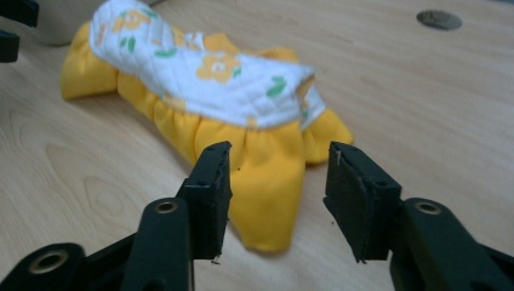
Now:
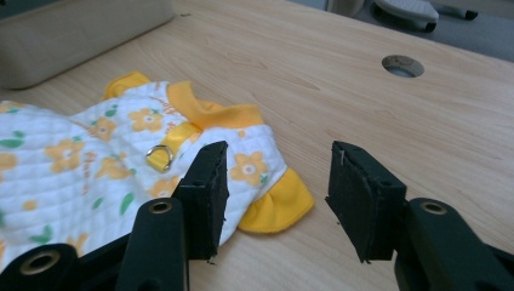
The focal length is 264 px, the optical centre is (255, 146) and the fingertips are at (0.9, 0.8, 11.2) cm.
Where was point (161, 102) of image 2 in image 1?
[199, 49]
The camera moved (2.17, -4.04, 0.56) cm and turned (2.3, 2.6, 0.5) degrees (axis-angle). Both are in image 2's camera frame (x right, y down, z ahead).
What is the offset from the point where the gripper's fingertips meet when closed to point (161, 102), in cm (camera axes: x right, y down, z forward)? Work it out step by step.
Match in image 1: (199, 49)
Lens distortion: small
With the camera's turn undone = (199, 49) rotated by (-2.3, -2.6, -0.5) degrees = (186, 60)
Shift in y = 60 - 102 = -42 px
Pixels from centre = 60 - 146 = -86 px
Depth = (focal length * move down - pixels from centre * move ahead) / shift = (264 * (-4.04) - (-86) * 0.56) / (-42) = (-1066.56 - (-48.16)) / (-42) = -1018.4 / (-42) = 24.2 cm
Right of the camera = (x - centre x) * depth / focal length = (161 - 255) * 24.2 / 264 = -8.6 cm
Down from the camera = (y - centre y) * depth / focal length = (102 - 146) * 24.2 / 264 = -4.0 cm
From the fingertips = (right, down, depth) - fingertips = (-8.6, -4.0, 24.2) - (0.9, 0.8, 11.2) = (-9.5, -4.8, 13.0) cm
Between the fingers? no
